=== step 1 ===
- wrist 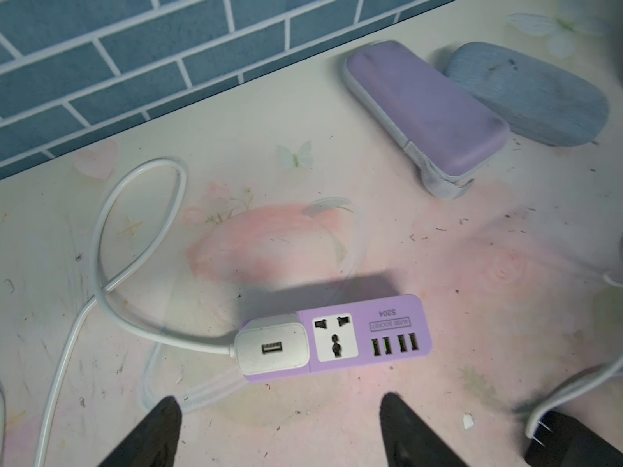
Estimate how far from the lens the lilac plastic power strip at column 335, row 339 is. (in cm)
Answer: Roughly 21.7 centimeters.
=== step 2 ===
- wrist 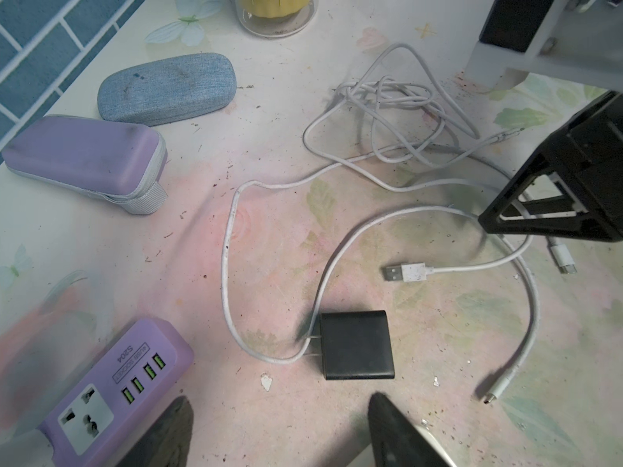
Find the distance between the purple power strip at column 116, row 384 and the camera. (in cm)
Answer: Approximately 17.6 centimeters.
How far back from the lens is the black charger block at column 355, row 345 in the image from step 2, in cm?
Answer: It's about 19.7 centimeters away.
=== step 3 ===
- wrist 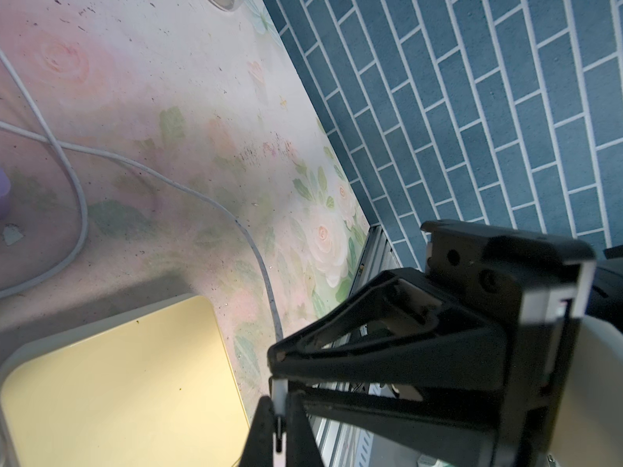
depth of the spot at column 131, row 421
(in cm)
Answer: It's about 13.6 centimeters away.
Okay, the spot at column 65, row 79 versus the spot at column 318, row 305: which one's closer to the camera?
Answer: The spot at column 65, row 79 is closer to the camera.
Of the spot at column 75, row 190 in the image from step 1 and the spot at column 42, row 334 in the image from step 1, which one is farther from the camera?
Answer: It would be the spot at column 75, row 190 in the image from step 1.
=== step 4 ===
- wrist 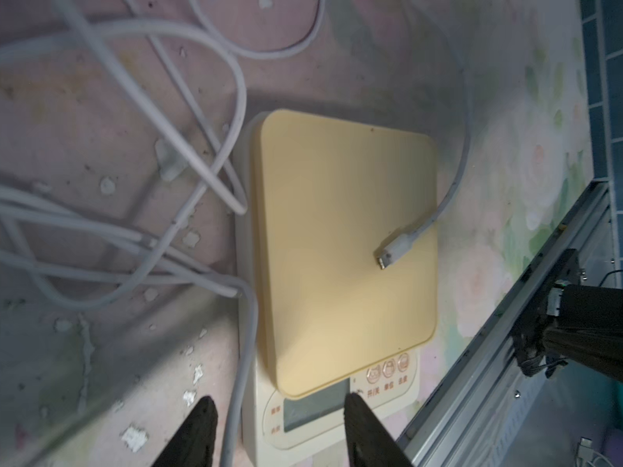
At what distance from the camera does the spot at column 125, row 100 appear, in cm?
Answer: Roughly 10.6 centimeters.
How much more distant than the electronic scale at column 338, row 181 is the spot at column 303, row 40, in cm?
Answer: 2.5 centimeters.
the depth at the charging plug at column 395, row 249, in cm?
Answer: 15.5 centimeters or so.
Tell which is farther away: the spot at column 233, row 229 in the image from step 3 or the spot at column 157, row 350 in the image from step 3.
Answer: My answer is the spot at column 233, row 229 in the image from step 3.
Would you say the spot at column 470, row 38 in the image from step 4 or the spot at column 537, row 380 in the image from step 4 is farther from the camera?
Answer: The spot at column 537, row 380 in the image from step 4, it's more distant.
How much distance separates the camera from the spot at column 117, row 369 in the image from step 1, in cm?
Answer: Looks like 21.8 centimeters.
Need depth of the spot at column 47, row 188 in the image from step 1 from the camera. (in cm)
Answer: Approximately 26.2 centimeters.
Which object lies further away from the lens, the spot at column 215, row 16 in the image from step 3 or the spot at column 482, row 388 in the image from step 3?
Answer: Looks like the spot at column 215, row 16 in the image from step 3.
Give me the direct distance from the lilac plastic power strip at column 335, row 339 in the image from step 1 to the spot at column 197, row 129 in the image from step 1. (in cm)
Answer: Roughly 26.1 centimeters.
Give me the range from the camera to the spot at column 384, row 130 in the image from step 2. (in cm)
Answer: It's about 30.0 centimeters away.
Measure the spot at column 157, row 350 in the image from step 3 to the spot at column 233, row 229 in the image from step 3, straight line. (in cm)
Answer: Roughly 15.0 centimeters in a straight line.
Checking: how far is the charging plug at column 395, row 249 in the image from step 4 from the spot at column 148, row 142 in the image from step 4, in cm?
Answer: approx 13.6 centimeters
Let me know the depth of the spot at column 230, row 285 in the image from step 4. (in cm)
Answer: The camera is 12.5 centimeters from the spot at column 230, row 285 in the image from step 4.
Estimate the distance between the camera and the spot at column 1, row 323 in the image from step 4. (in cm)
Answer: Approximately 8.1 centimeters.
